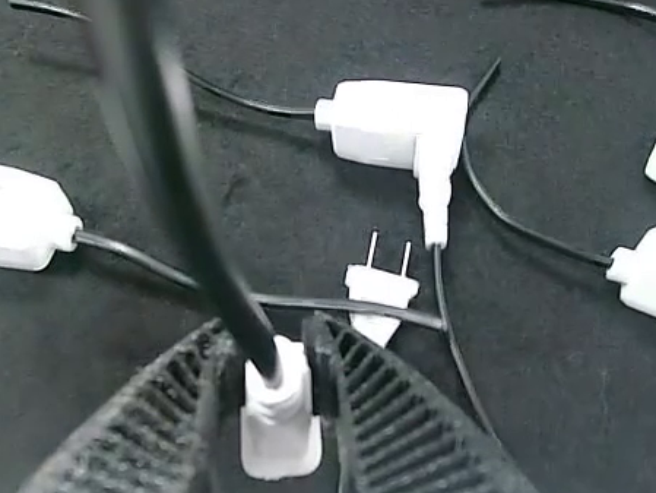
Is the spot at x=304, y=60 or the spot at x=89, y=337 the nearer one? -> The spot at x=89, y=337
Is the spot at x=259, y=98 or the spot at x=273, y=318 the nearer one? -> The spot at x=273, y=318
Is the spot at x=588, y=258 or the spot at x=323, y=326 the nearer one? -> The spot at x=323, y=326
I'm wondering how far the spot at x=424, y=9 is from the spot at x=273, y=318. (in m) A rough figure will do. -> 0.16 metres
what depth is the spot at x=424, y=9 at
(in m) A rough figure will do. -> 0.30 metres
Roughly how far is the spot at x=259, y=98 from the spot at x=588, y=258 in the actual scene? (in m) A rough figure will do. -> 0.14 metres
